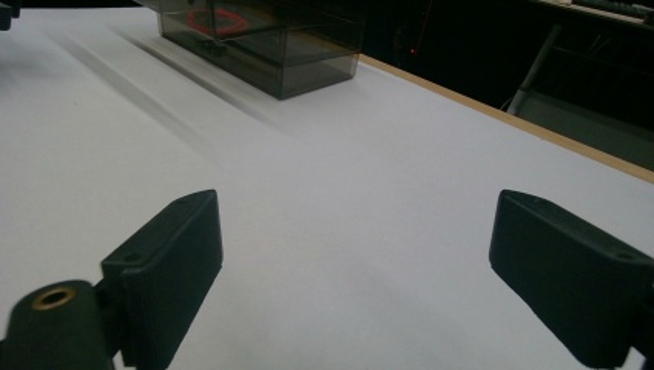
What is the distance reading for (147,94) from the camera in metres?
0.315

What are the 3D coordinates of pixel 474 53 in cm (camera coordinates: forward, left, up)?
(173.3, -76.7, 68.4)

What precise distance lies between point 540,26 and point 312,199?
1724 millimetres

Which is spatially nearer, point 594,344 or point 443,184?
point 594,344

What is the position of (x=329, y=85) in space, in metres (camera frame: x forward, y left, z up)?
(0.403, -0.003, 0.119)

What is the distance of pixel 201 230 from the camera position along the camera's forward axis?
0.271 ft

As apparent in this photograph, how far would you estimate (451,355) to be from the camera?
0.523ft

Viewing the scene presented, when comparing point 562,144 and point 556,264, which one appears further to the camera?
point 562,144

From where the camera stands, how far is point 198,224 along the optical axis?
0.080m

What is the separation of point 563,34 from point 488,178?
1492mm

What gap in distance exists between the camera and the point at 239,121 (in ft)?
0.997

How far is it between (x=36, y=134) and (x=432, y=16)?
202.6cm

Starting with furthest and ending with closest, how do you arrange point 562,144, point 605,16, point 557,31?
point 557,31 > point 605,16 > point 562,144

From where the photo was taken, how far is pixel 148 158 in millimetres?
239

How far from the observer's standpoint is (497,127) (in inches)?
15.35

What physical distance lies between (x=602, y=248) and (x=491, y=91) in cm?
189.1

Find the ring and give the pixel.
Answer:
[219, 19]

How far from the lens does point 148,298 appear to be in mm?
62

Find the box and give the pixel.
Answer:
(262, 47)
